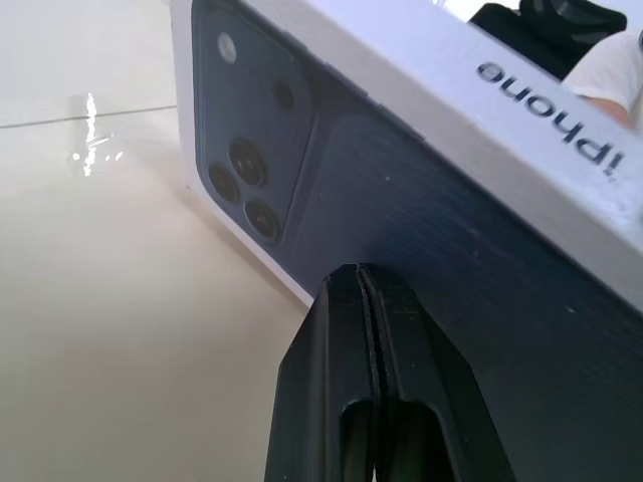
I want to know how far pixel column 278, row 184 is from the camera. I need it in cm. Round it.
11 centimetres

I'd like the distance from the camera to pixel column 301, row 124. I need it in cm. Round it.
9 centimetres

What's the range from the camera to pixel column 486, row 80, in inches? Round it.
3 inches

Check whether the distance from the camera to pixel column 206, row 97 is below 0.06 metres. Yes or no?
No

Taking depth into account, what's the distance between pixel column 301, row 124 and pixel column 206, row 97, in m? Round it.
0.04 metres

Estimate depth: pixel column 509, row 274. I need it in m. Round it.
0.08 metres

